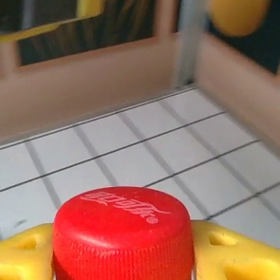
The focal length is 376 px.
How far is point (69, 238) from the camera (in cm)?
7.1
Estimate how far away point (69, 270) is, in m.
0.07
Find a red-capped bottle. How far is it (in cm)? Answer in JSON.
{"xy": [124, 240], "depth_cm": 6.8}
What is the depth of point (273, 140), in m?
0.73
